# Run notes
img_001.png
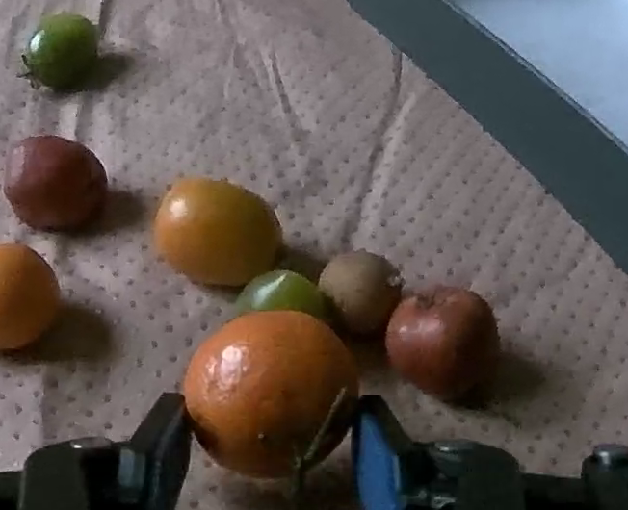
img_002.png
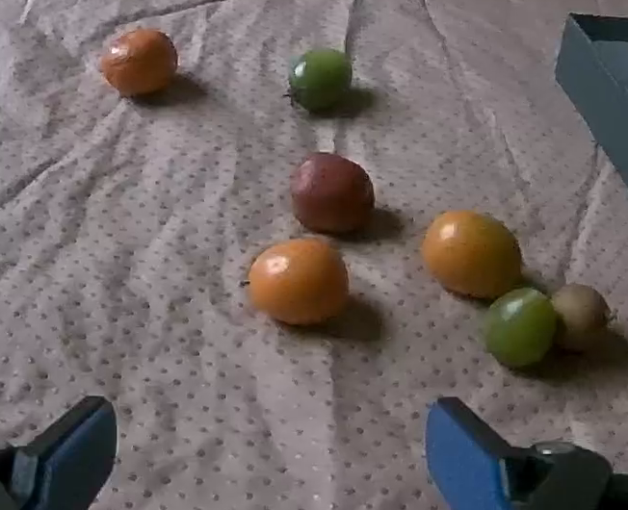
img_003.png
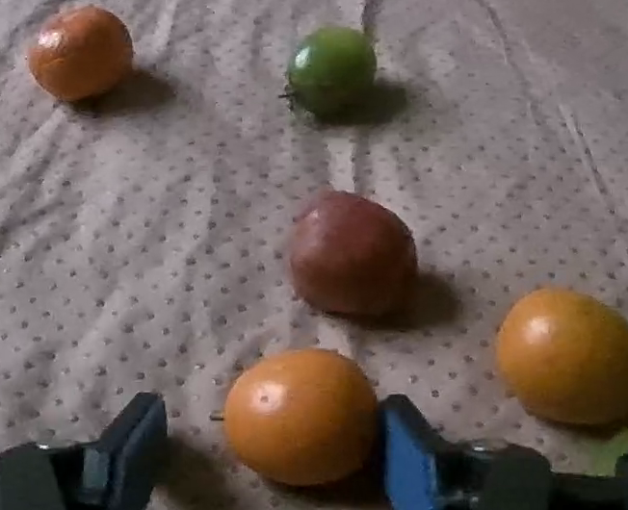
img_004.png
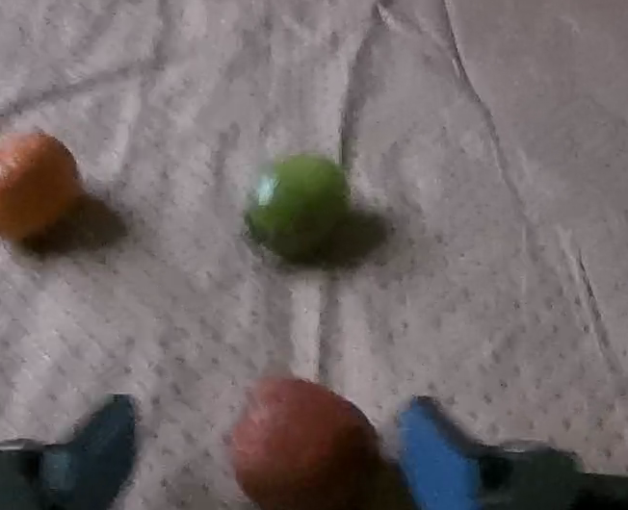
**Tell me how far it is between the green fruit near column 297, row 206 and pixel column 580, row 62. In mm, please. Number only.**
176

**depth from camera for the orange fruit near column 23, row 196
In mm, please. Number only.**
226

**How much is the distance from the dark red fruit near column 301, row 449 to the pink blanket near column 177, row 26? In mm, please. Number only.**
242

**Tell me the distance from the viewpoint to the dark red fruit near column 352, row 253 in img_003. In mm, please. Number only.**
186

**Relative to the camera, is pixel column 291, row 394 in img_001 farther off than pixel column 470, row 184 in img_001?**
No.

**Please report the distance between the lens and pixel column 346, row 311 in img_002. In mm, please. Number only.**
272

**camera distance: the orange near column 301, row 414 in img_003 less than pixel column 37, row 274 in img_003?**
Yes.

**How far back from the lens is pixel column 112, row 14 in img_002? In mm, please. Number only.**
420

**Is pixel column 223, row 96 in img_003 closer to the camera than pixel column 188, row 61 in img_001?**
Yes.

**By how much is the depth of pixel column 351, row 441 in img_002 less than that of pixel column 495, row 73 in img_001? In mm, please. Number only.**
39

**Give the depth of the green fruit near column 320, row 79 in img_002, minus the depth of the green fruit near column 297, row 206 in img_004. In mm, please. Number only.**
133

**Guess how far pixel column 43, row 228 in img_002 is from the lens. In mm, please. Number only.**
287

